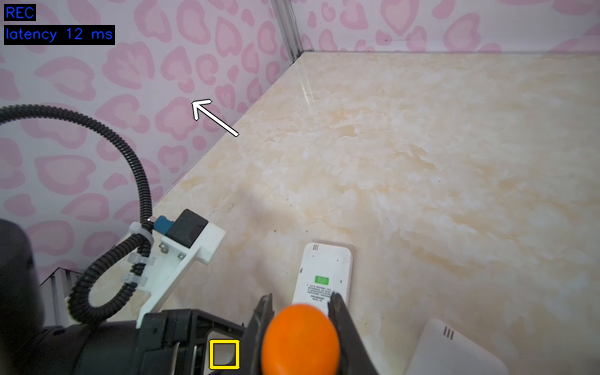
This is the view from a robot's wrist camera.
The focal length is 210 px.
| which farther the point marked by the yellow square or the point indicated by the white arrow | the point indicated by the white arrow |
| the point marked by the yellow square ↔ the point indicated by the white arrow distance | 46.9 centimeters |
